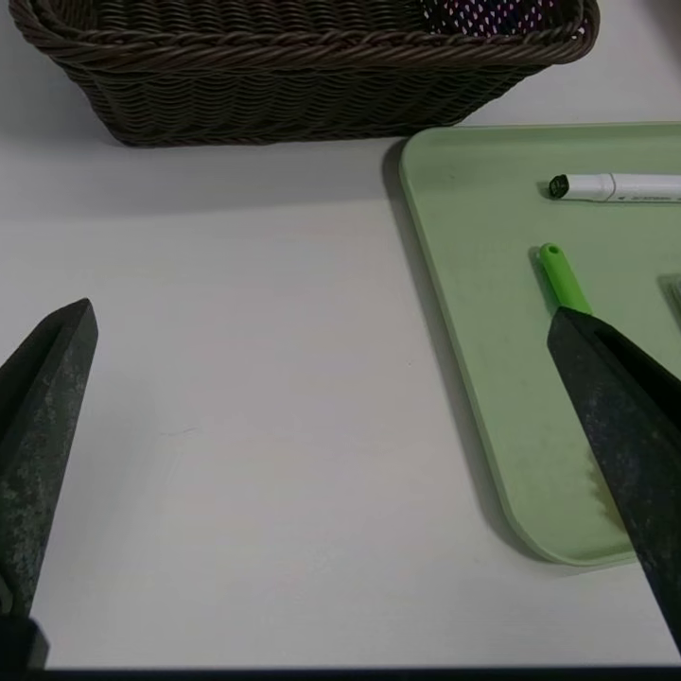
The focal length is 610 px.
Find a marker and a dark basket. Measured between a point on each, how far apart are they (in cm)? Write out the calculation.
Marker: at (610, 187), depth: about 38.3 cm
Dark basket: at (202, 72), depth: about 27.7 cm
Difference in the image plane: about 24.6 cm
Depth difference = 38.3 - 27.7 = 10.6 cm
Straight-line distance = sqrt(difference in the image plane^2 + depth difference^2) = sqrt(24.6^2 + 10.6^2) = 26.8 cm
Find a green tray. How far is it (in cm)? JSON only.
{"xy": [480, 171], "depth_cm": 39.1}
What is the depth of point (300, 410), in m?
0.308
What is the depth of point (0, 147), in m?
0.353
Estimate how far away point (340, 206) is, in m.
0.367
